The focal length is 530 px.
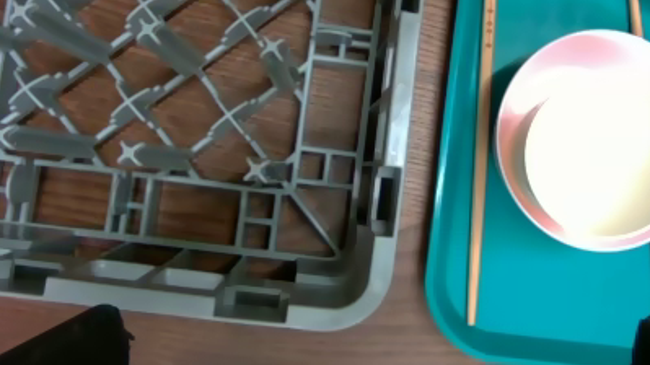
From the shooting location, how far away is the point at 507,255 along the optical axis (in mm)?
317

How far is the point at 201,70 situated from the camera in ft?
1.017

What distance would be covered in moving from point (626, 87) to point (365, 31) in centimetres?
14.8

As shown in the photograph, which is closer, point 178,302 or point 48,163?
point 178,302

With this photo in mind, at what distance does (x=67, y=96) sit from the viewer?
0.320 metres

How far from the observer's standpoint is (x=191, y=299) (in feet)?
0.737

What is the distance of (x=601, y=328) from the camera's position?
31.6 cm

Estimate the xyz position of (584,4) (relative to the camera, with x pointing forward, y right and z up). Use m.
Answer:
(0.314, 0.165, 0.113)

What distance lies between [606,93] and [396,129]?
5.31 inches

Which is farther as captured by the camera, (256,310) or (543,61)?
(543,61)

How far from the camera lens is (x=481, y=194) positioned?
1.037 ft

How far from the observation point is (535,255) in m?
0.316

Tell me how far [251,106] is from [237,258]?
8.8cm

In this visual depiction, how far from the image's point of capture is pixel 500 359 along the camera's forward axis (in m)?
0.300

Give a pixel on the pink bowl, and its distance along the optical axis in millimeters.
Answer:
[601,139], 271 millimeters

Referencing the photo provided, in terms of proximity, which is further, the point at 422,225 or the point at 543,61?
the point at 422,225

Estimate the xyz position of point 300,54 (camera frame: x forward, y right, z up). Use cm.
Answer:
(31.7, -1.4, 7.7)

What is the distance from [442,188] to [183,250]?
153mm
